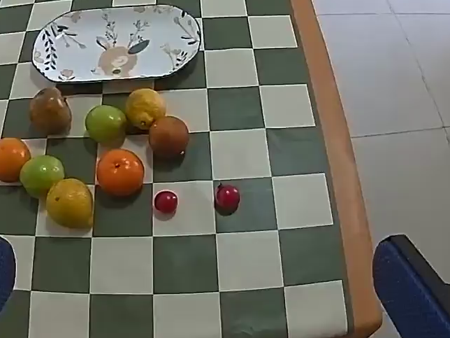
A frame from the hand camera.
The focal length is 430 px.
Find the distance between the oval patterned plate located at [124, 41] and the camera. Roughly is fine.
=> 70 cm
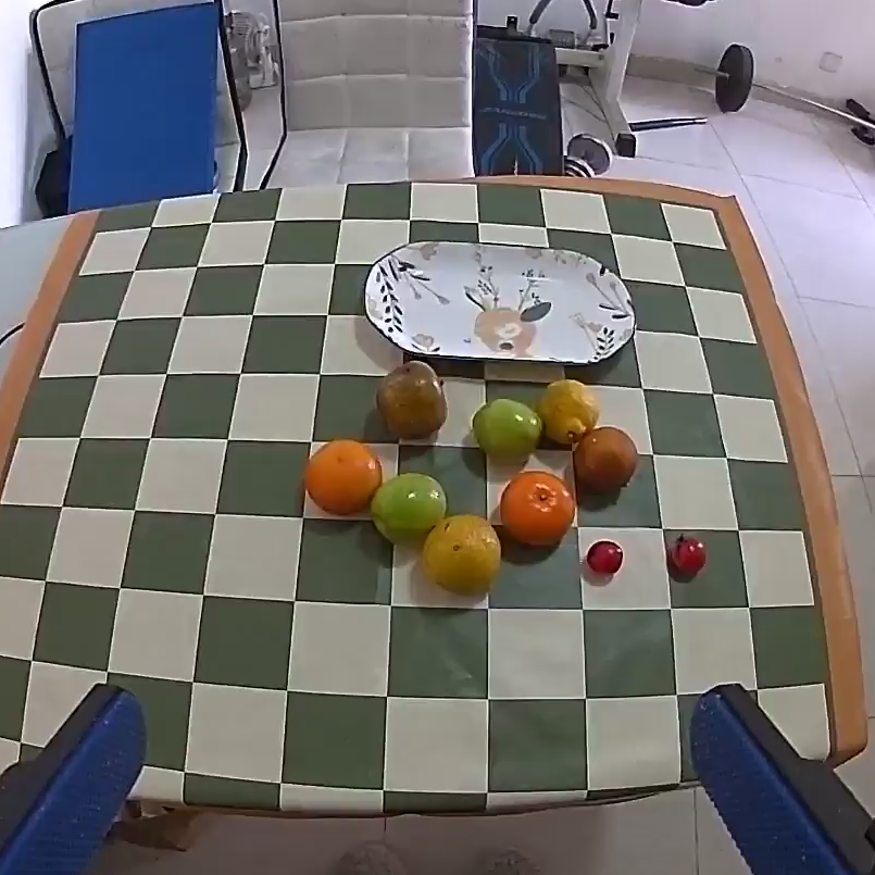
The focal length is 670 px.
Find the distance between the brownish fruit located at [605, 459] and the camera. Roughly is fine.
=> 55 cm
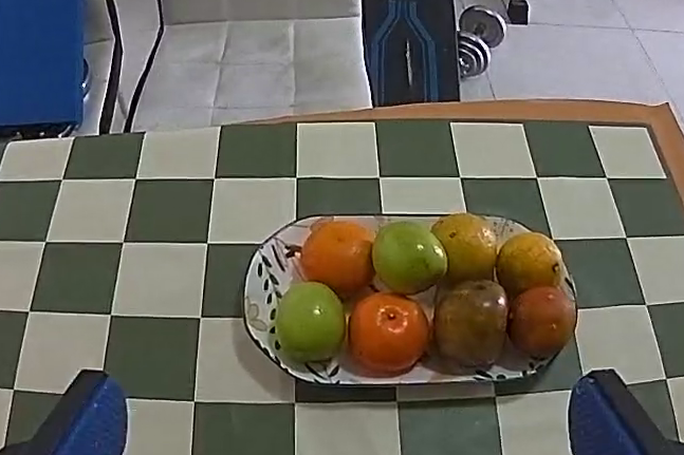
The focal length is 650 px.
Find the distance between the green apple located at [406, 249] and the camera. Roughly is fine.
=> 48 cm
